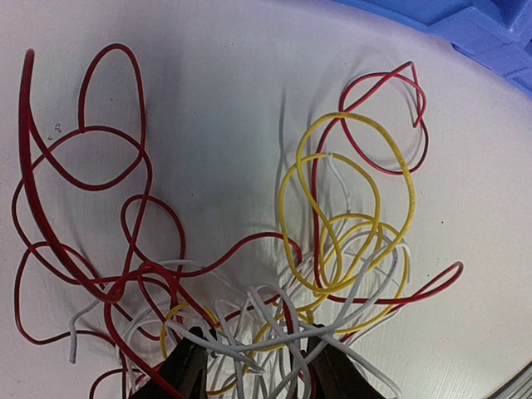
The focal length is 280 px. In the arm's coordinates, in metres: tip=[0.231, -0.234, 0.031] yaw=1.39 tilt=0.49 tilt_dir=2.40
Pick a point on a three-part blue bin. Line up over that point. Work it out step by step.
Three-part blue bin: at (462, 21)
Spot straight below the gripper: (240, 309)
Error right in the picture ≈ 0.093 m
Error up in the picture ≈ 0.135 m
Picture right, in the arm's axes = (cos(yaw), sin(yaw)) = (cos(1.39), sin(1.39)) = (0.180, 0.984)
Picture up, in the arm's axes = (-sin(yaw), cos(yaw)) = (-0.984, 0.180)
Move = error right · picture right + error up · picture up = 0.093 · (0.180, 0.984) + 0.135 · (-0.984, 0.180) = (-0.116, 0.116) m
Goal = tip + move = (0.231, -0.234) + (-0.116, 0.116) = (0.115, -0.118) m
Distance to move = √((-0.116)² + 0.116²) = 0.164 m
Already lined up (within 0.02 m)? 0.164 ≥ 0.02, so no
